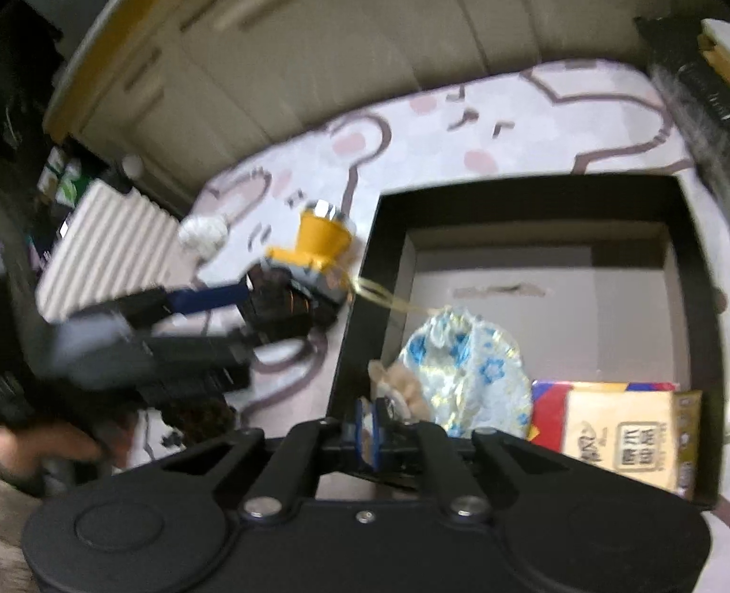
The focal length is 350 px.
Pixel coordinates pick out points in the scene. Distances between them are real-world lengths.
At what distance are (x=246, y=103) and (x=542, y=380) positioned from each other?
51.5cm

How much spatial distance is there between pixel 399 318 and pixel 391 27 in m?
0.337

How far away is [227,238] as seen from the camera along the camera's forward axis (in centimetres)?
44.9

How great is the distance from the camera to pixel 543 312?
0.207 meters

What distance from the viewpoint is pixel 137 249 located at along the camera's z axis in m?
0.516

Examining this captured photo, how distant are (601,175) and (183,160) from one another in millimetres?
659

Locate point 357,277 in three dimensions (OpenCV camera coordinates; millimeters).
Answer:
(-4, -11, 204)

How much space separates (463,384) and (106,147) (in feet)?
2.511

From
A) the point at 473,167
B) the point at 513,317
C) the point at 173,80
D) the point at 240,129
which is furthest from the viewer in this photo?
the point at 240,129

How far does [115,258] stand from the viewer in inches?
18.90

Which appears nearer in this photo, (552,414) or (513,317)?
(552,414)

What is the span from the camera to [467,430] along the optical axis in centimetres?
17.1

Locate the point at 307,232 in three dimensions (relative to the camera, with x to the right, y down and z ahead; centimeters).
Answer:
(-4.7, -5.3, 28.5)

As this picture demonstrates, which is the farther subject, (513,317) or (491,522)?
(513,317)

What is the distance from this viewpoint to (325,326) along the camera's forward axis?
0.285m

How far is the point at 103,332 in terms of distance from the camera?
0.506ft

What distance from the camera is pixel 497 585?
0.034 metres

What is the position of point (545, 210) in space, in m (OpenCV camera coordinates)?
(0.114, -0.056, 0.200)

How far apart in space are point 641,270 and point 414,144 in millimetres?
251

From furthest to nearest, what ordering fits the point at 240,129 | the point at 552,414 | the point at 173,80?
the point at 240,129 > the point at 173,80 > the point at 552,414

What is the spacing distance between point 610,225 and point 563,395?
4.62 inches

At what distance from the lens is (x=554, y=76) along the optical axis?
28.8cm

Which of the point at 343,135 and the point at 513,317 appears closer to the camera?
the point at 513,317
